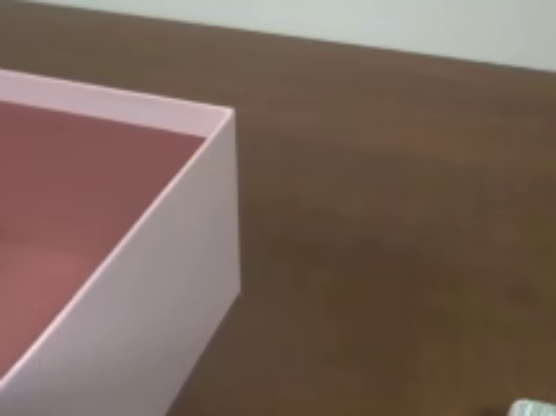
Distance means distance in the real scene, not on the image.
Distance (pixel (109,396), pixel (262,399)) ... 7.3 cm.
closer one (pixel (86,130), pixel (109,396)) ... Pixel (109,396).
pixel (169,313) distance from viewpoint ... 32.2 cm.
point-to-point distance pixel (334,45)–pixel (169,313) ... 36.1 cm.
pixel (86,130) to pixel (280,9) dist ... 30.5 cm.
